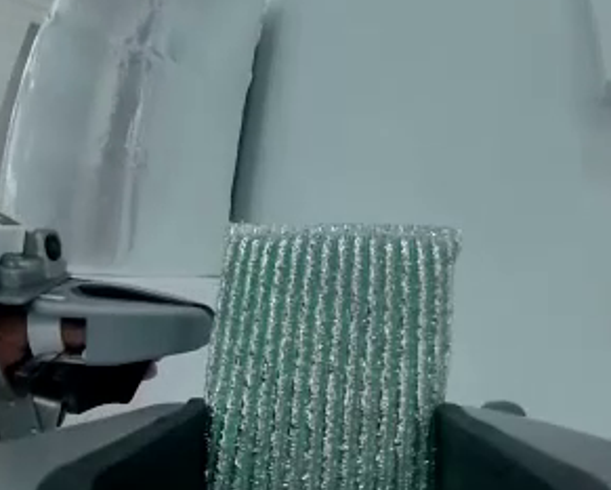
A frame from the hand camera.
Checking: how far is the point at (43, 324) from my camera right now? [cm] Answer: 13.2 cm
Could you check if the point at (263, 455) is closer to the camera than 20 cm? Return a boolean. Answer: true
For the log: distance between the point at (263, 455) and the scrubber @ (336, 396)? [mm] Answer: 26 mm
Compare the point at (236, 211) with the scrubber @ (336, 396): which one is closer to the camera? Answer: the scrubber @ (336, 396)
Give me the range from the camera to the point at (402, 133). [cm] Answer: 46.0 cm
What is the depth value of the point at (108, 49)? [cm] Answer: 37.3 cm
